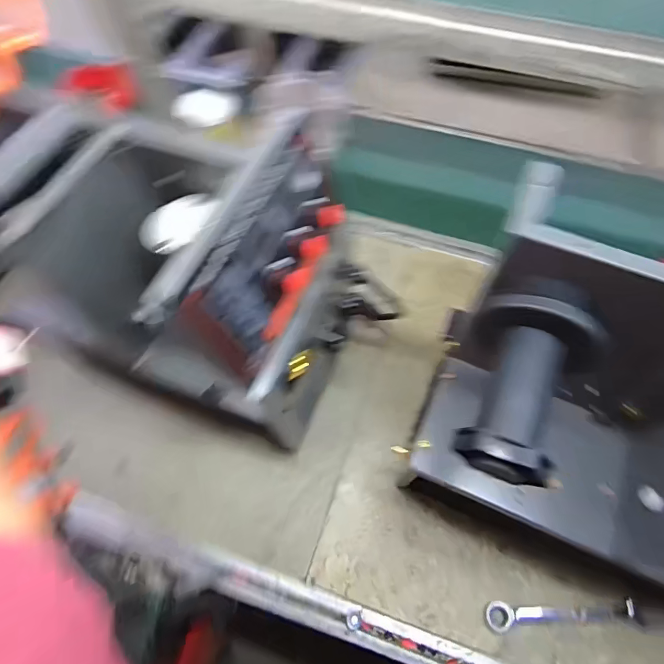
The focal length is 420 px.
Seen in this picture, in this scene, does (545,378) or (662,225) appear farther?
(662,225)

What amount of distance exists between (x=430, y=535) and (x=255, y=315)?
421mm

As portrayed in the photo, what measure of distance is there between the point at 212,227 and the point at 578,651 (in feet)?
2.13

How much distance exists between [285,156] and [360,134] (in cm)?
60.1

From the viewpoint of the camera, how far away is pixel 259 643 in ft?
3.51

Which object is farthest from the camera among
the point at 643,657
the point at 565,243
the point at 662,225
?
the point at 662,225

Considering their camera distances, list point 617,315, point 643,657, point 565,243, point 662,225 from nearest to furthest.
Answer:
point 565,243 < point 617,315 < point 643,657 < point 662,225

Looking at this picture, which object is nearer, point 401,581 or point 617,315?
point 617,315

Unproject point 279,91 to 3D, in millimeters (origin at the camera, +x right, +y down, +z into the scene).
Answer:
(-102, -476, 815)

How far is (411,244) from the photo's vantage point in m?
0.78

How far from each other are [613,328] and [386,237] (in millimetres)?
452

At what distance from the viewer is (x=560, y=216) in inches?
33.42

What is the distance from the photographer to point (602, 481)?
0.45m

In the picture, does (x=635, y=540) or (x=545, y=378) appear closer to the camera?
(x=545, y=378)

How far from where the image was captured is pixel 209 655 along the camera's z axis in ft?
2.79

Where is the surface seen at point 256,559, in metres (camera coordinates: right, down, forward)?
(-0.105, 0.315, 0.598)

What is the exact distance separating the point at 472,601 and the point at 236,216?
1.839ft

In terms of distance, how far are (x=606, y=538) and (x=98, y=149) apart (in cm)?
63.5

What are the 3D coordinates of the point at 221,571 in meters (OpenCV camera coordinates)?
(-0.148, 0.321, 0.581)

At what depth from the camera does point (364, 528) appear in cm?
59.4

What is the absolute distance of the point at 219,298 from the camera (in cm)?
33.7

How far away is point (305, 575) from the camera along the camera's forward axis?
22.69 inches

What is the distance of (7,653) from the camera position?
17.1 centimetres
